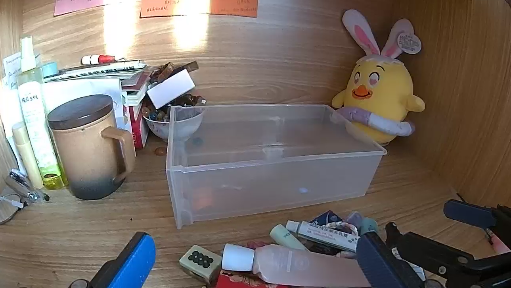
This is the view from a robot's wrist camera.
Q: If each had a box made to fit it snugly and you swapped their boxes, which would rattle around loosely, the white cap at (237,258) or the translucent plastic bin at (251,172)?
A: the white cap
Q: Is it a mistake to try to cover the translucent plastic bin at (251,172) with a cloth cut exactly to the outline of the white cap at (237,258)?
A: yes
